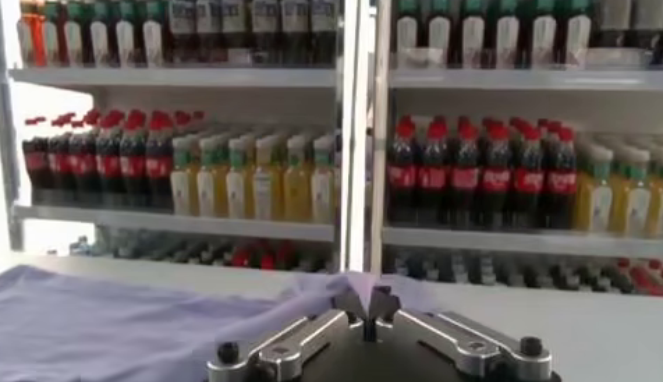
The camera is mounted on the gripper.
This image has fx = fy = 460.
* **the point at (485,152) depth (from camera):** 1.038 m
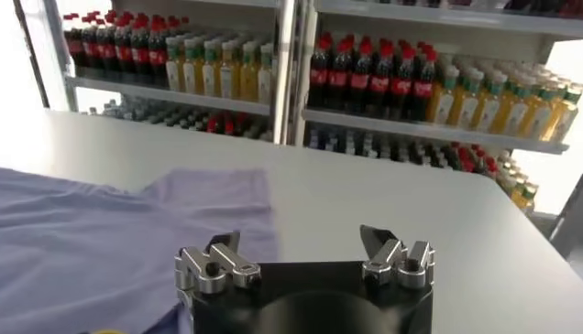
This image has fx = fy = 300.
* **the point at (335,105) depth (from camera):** 1.101 m
